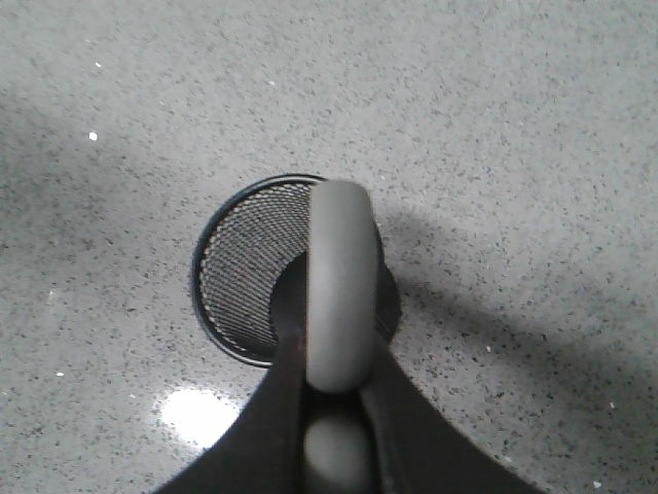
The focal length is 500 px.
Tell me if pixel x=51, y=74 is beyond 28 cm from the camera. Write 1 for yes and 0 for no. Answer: 1
